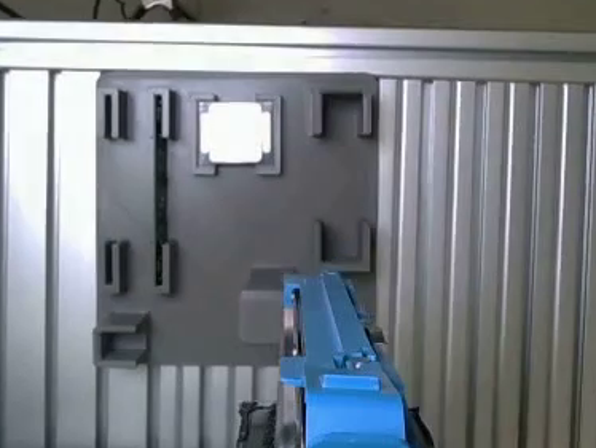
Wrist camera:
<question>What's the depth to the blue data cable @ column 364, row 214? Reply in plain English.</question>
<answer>I can't spot any blue data cable.</answer>
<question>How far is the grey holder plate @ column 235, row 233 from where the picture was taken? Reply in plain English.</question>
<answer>The distance between the camera and the grey holder plate @ column 235, row 233 comes out to 18.3 inches.</answer>
